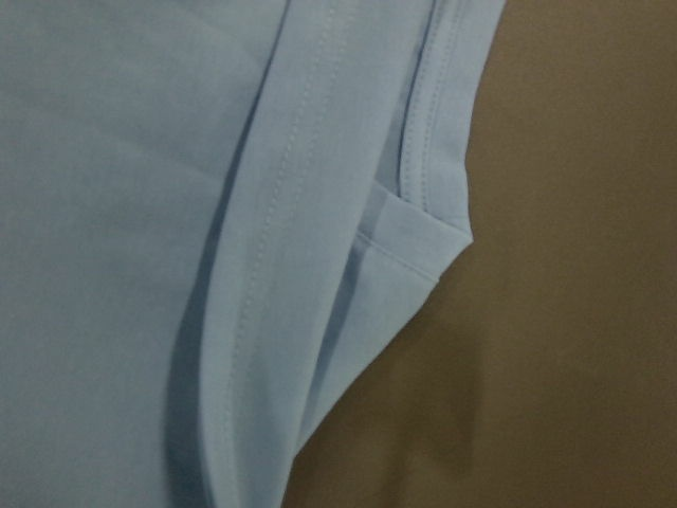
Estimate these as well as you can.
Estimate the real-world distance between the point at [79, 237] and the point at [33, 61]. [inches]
1.9 in
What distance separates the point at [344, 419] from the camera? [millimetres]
153 mm
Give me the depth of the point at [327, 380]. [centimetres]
14.9 cm
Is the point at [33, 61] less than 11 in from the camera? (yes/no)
yes
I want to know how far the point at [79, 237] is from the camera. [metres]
0.131 m
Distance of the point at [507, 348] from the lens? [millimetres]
171 mm
